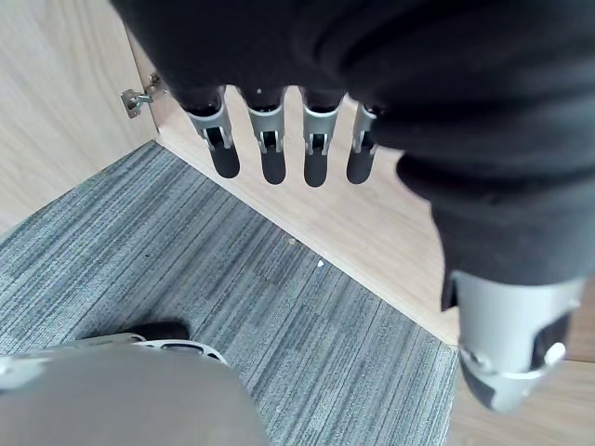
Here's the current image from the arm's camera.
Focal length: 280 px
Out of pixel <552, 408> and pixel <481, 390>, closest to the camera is pixel <481, 390>.
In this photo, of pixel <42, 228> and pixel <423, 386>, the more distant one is pixel <423, 386>.
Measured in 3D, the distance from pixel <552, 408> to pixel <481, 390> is 53.5 cm.
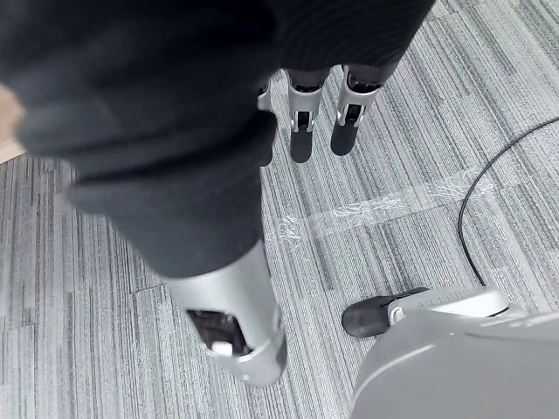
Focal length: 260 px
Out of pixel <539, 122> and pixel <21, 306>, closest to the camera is pixel <539, 122>.
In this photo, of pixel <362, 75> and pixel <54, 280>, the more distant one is pixel <54, 280>.
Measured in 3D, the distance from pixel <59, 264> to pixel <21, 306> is 15.5 cm.
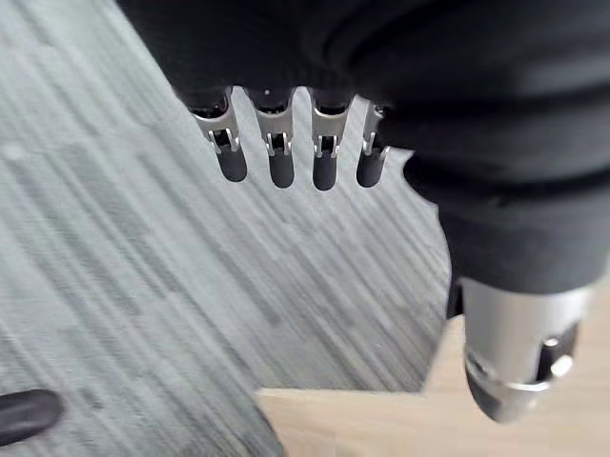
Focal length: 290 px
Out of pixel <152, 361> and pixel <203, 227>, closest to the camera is pixel <152, 361>.
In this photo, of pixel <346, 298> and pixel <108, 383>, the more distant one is pixel <346, 298>.
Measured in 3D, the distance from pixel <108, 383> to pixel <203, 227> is 34.6 cm.
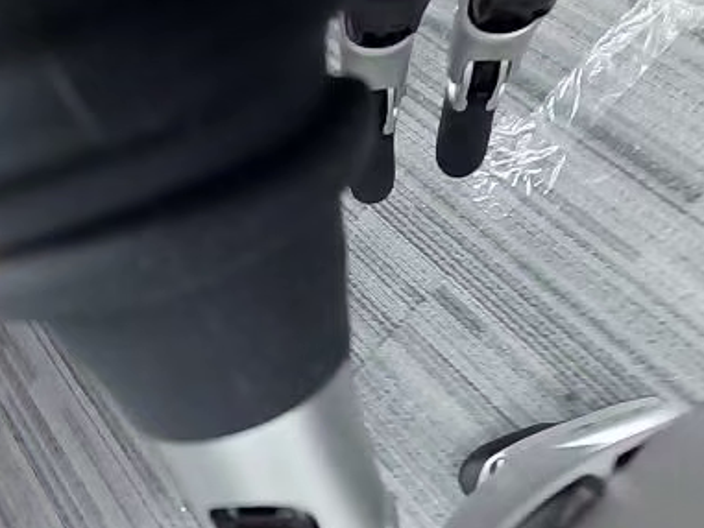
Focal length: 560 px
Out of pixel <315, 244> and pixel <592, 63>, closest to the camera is pixel <315, 244>.
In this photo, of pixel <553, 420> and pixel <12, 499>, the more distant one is pixel <12, 499>.
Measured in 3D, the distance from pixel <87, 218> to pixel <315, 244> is 2.0 cm.
